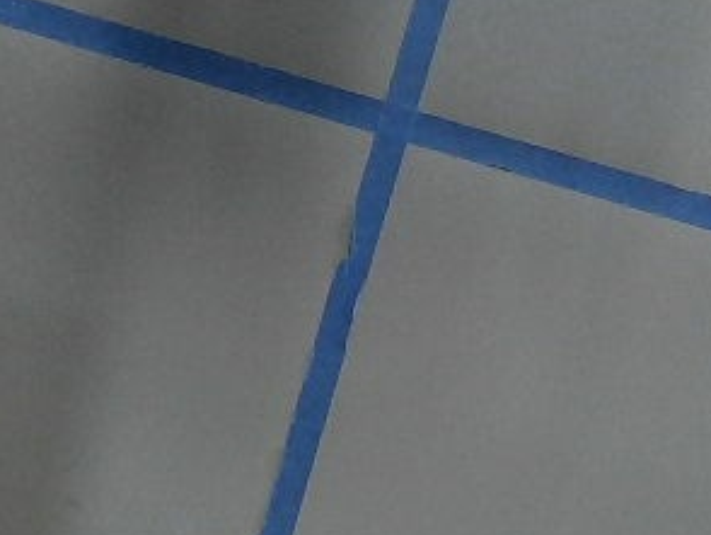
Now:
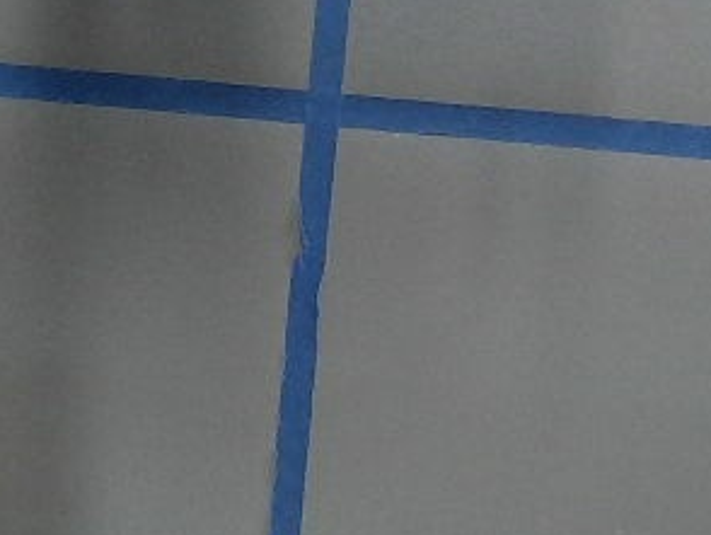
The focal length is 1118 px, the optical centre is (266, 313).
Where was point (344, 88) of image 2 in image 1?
[420, 106]
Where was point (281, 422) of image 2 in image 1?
[295, 420]
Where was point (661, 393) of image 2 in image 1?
[669, 462]
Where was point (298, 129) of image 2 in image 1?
[368, 137]
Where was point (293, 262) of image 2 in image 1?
[338, 266]
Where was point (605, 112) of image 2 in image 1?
[668, 179]
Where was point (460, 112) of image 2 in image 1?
[528, 151]
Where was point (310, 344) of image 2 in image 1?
[338, 349]
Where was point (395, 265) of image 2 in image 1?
[436, 287]
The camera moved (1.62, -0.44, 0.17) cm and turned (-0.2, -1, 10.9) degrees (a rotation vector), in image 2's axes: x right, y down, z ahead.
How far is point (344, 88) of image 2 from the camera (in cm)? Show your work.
Match in image 1: (420, 106)
Lens distortion: small
Without the rotation = (420, 106) rotated by (0.2, 1, -10.9) degrees = (397, 74)
Parallax in x = 397 - 344 = 53 px
Pixels from centre = 397 - 266 = 131 px
Depth = (focal length * move right - pixels from centre * move ahead) / parallax = (1118 * 1.62 - 131 * 0.17) / 53 = (1811.16 - 22.27) / 53 = 1788.89 / 53 = 33.8 cm
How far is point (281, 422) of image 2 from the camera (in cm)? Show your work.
Match in image 1: (295, 420)
Lens distortion: small
Without the rotation = (295, 420) rotated by (0.2, 1, -10.9) degrees = (334, 407)
Parallax in x = 334 - 281 = 53 px
Pixels from centre = 334 - 266 = 68 px
Depth = (focal length * move right - pixels from centre * move ahead) / parallax = (1118 * 1.62 - 68 * 0.17) / 53 = (1811.16 - 11.56) / 53 = 1799.6 / 53 = 34.0 cm
